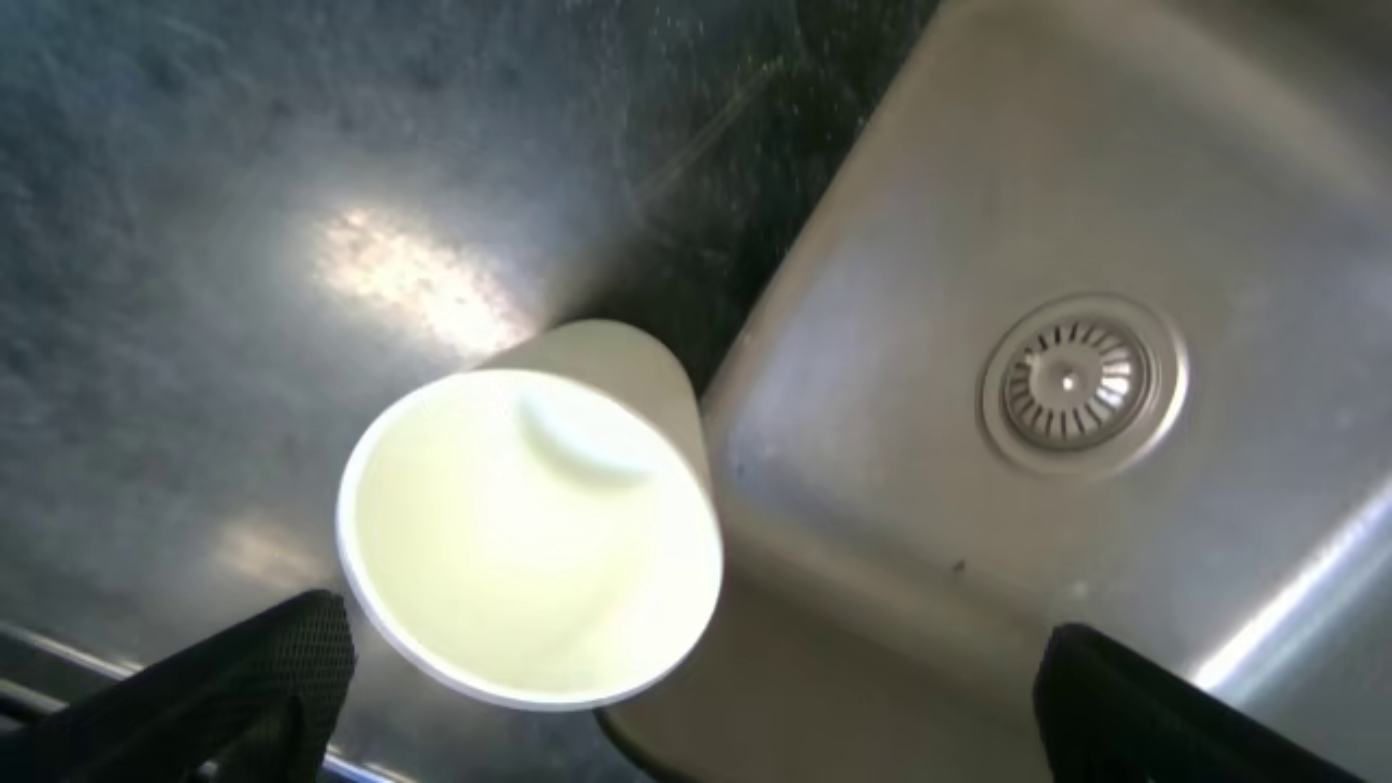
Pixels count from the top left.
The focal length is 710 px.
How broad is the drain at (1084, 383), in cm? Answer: The physical width of the drain at (1084, 383) comes out to 6.3 cm.
